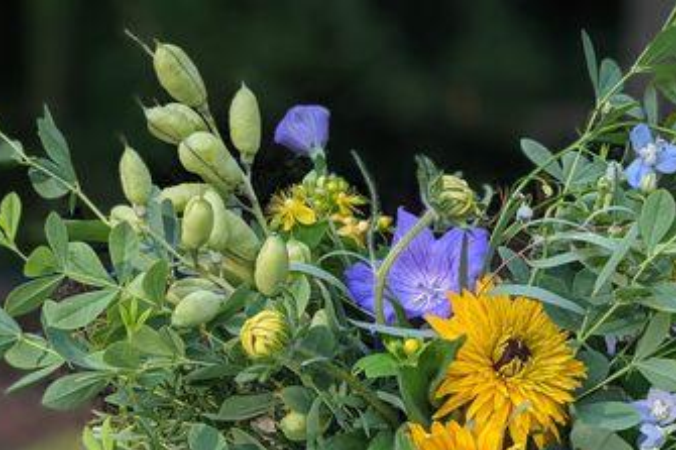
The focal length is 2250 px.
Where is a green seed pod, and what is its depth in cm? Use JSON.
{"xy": [245, 124], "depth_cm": 114.2}
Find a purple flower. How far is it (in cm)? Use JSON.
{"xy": [422, 271], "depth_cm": 111.6}
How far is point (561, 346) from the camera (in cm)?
108.1
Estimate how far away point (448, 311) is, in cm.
110.4
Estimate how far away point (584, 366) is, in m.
1.09
